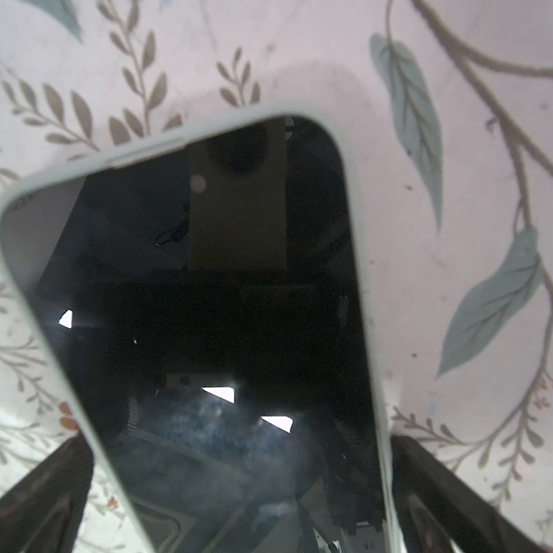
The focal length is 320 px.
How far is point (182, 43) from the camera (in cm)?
6.1
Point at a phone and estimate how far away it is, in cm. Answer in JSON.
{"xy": [176, 251], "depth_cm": 7.2}
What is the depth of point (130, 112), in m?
0.07
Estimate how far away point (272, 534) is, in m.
0.10
